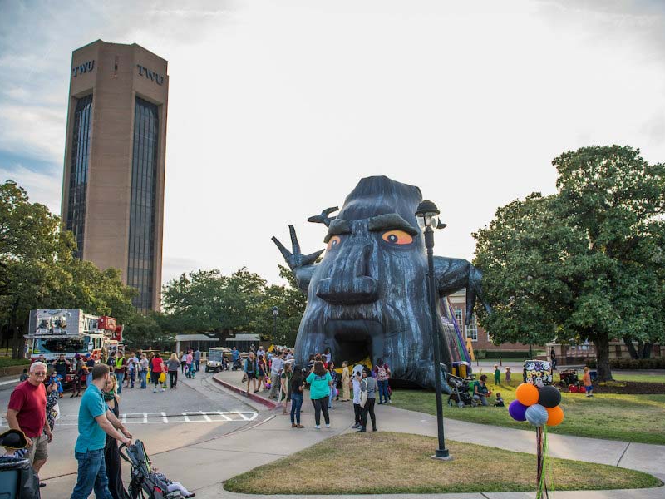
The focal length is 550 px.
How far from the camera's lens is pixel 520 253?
75.6 feet

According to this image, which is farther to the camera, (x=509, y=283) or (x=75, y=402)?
(x=509, y=283)

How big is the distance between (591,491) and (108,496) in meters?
6.21

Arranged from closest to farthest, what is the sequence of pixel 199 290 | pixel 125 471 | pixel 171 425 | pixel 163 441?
pixel 125 471 → pixel 163 441 → pixel 171 425 → pixel 199 290

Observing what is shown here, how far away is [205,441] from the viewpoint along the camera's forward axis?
37.0ft

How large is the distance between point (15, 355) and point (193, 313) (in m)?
26.1

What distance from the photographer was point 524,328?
22802mm

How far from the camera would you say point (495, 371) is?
25.9 meters

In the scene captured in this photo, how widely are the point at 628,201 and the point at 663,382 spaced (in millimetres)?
9641

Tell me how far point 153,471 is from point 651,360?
37.8m

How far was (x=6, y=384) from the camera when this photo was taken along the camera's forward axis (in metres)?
26.9

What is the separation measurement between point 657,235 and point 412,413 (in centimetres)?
1414

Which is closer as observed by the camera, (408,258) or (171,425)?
(171,425)

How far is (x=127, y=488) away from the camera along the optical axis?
7.62 m

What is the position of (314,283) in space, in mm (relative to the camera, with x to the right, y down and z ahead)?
(-714, 1359, 22130)

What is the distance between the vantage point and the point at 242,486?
24.7 feet

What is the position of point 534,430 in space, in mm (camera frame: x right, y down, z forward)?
(4543, 4057, 12217)

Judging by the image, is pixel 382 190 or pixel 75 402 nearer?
pixel 75 402

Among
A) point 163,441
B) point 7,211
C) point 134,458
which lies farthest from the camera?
point 7,211

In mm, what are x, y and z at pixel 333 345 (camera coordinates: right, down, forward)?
(52, 3624, 20706)

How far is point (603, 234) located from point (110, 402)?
20.2 m

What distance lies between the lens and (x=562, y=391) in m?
21.8

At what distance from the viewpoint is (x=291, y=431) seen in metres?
12.3
